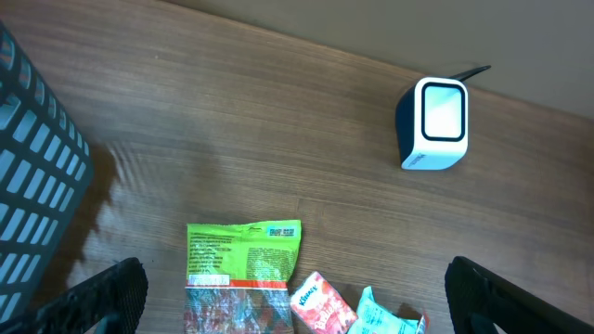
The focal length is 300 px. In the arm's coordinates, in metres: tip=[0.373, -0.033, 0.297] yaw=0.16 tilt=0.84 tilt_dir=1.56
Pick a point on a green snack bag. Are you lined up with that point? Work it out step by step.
Green snack bag: at (242, 255)
Going straight down, the gripper lands at: (251, 281)
Error right in the picture ≈ -0.013 m
Error up in the picture ≈ 0.028 m
Picture right, in the arm's axes = (cos(yaw), sin(yaw)) = (cos(0.16), sin(0.16)) = (0.987, 0.159)
Picture up, in the arm's axes = (-sin(yaw), cos(yaw)) = (-0.159, 0.987)
Move = error right * picture right + error up * picture up = -0.013 * (0.987, 0.159) + 0.028 * (-0.159, 0.987) = (-0.017, 0.026) m
New position = tip + move = (0.373, -0.033) + (-0.017, 0.026) = (0.356, -0.007) m
Distance to move = sqrt((-0.017)^2 + 0.026^2) = 0.031 m
Lined up (within 0.02 m)? 0.031 >= 0.02, so no
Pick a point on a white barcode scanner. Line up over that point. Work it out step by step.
White barcode scanner: at (432, 109)
Going straight down, the gripper lands at: (251, 281)
Error right in the picture ≈ 0.239 m
Error up in the picture ≈ 0.230 m
Picture right, in the arm's axes = (cos(yaw), sin(yaw)) = (cos(0.16), sin(0.16)) = (0.987, 0.159)
Picture up, in the arm's axes = (-sin(yaw), cos(yaw)) = (-0.159, 0.987)
Move = error right * picture right + error up * picture up = 0.239 * (0.987, 0.159) + 0.230 * (-0.159, 0.987) = (0.199, 0.265) m
New position = tip + move = (0.373, -0.033) + (0.199, 0.265) = (0.572, 0.232) m
Distance to move = sqrt(0.199^2 + 0.265^2) = 0.331 m
Lined up before the move (within 0.02 m)? 0.331 >= 0.02, so no
